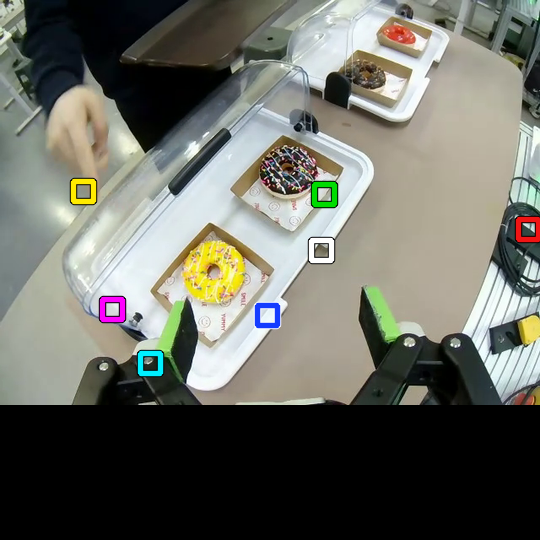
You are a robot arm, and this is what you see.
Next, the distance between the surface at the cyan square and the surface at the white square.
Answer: Approximately 39.7 cm
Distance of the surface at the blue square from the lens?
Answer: Approximately 40.5 cm
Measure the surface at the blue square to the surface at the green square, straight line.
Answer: Approximately 21.0 cm
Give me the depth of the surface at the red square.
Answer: Approximately 55.0 cm
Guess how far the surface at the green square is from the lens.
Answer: Approximately 48.9 cm
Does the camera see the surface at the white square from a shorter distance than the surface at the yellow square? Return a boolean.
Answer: True
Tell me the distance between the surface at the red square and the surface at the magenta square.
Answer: Approximately 90.1 cm
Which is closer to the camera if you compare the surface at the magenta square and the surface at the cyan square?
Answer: The surface at the cyan square
